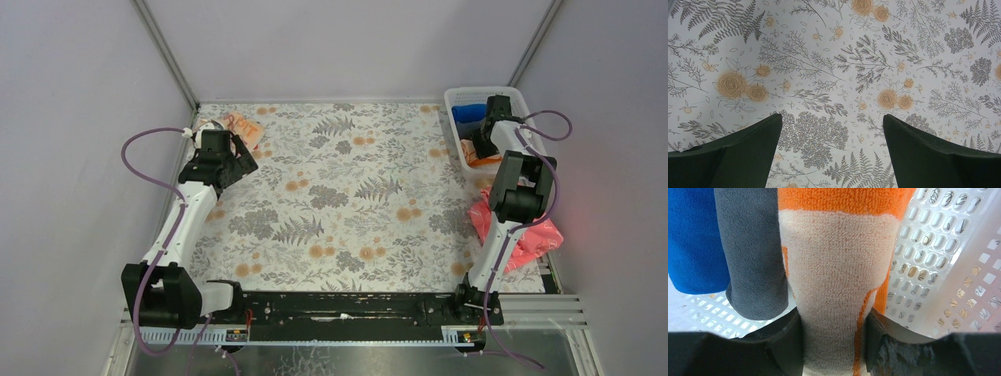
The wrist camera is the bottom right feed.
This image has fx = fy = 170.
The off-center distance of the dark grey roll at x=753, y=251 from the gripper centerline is 3 in to the left.
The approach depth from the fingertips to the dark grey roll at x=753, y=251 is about 1 in.
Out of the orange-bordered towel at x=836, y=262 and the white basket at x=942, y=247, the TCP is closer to the orange-bordered towel.
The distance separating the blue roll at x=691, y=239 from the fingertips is 6 in.
